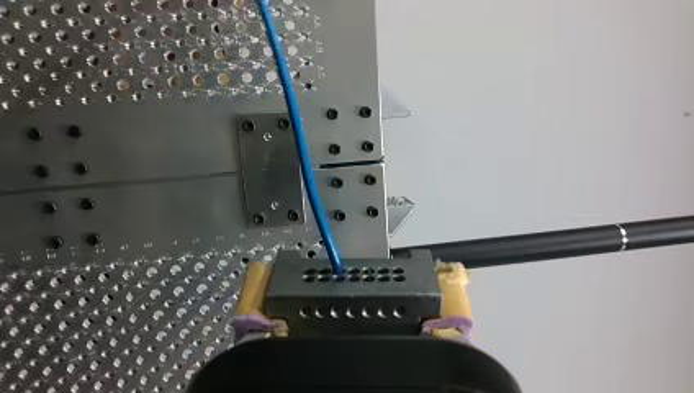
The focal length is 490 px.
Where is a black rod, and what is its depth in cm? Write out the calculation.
Position in the image: (616, 238)
Edges: (543, 234), (546, 260)
Size in pixels = √((546 - 543)² + (260 - 234)²) = 26 px
True size ≈ 2.8 cm
Depth = focal length × true size / size in pixels = 490 × 2.8 / 26 = 52.8 cm
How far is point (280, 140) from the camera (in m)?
0.422
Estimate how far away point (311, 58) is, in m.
0.421
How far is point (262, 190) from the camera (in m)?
0.427
